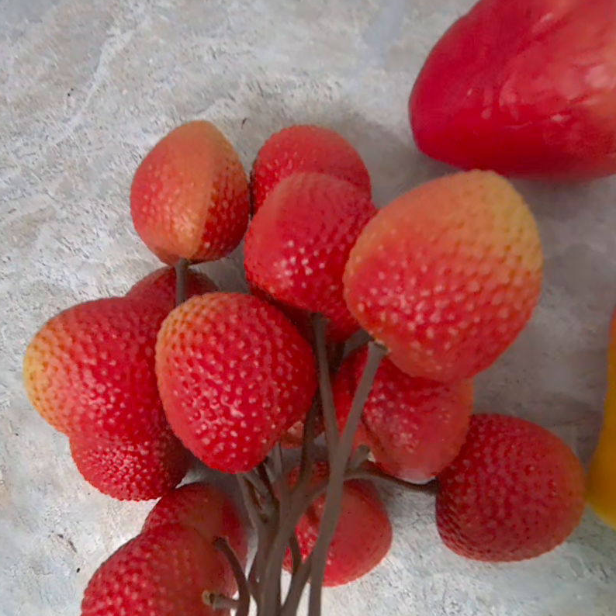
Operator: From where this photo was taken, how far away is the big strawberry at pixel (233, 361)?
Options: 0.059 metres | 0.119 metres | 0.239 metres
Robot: 0.119 metres
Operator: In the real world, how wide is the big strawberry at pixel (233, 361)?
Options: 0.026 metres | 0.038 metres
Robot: 0.038 metres
